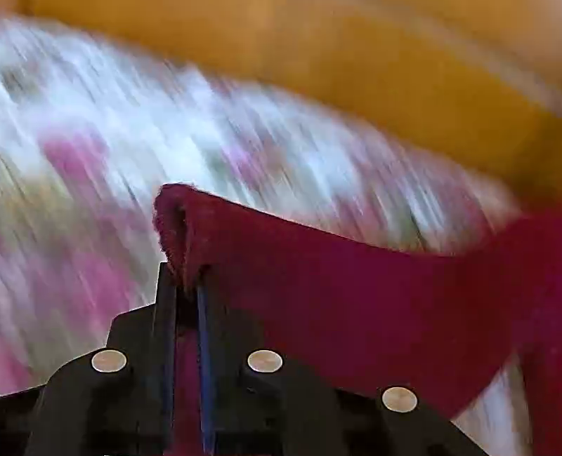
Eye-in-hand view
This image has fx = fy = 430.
closer one (the spot at (71,277), the spot at (46,17)):
spot at (71,277)
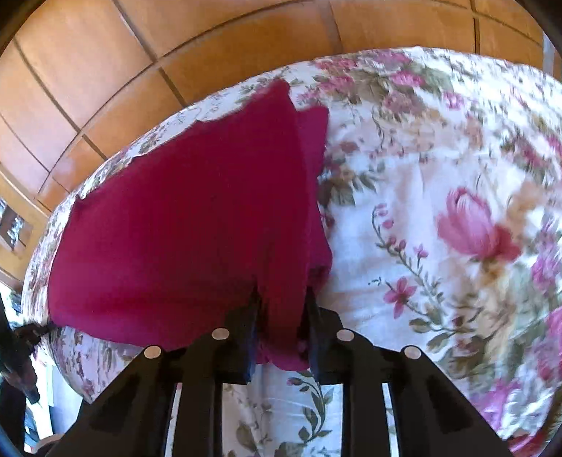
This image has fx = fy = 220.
closer one (the spot at (277,269), the spot at (312,147)):
spot at (277,269)
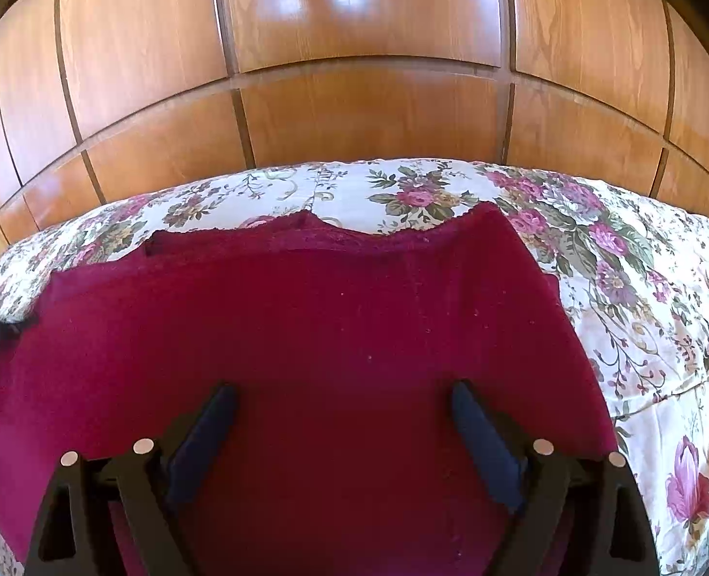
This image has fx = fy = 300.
closer one (the spot at (263,95), the spot at (220,531)):
spot at (220,531)
